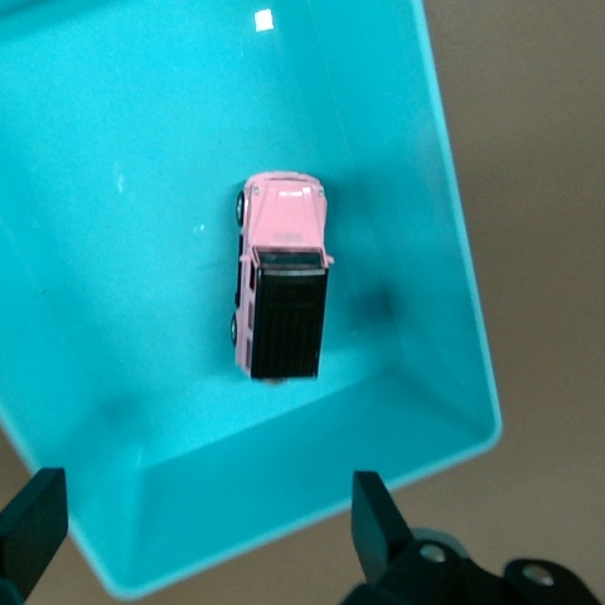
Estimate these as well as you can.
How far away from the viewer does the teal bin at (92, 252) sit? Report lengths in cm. 30 cm
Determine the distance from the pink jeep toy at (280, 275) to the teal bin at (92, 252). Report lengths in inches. 5 in
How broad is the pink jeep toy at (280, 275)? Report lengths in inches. 2 in
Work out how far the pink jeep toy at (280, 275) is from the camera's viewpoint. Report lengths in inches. 11 in
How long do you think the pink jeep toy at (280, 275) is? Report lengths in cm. 13 cm
